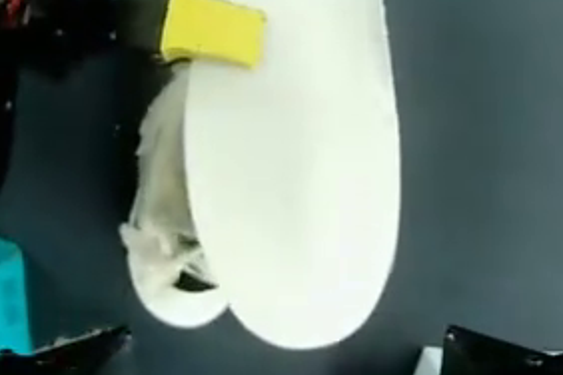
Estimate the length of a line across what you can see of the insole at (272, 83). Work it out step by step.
Physical size ≈ 7.9 cm
Edge pixels: (185, 89), (392, 76)
Apparent size = √((392 - 185)² + (89 - 76)²) = 207 px
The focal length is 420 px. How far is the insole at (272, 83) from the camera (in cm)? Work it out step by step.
Depth = focal length × physical size / apparent size = 420 × 7.9 / 207 = 16.0 cm
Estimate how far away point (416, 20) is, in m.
0.303
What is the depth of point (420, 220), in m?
0.333
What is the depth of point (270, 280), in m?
0.161
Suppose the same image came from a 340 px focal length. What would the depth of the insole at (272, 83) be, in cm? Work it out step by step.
Depth = focal length × physical size / apparent size = 340 × 7.9 / 207 = 13.0 cm
